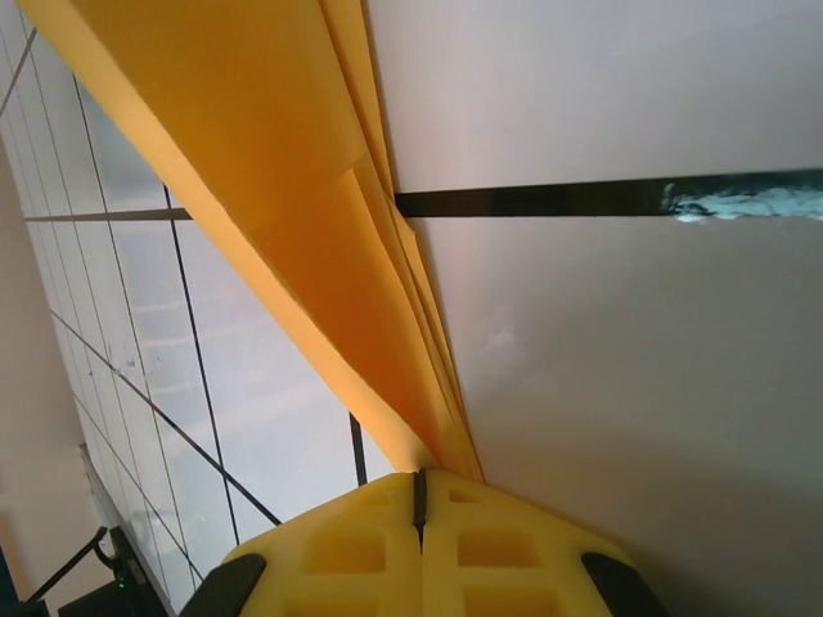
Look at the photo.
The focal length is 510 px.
**Question:** my fingertips and the paper plane at x=259, y=169, less than 160 millimetres apart? (Y/N)
**Answer:** Y

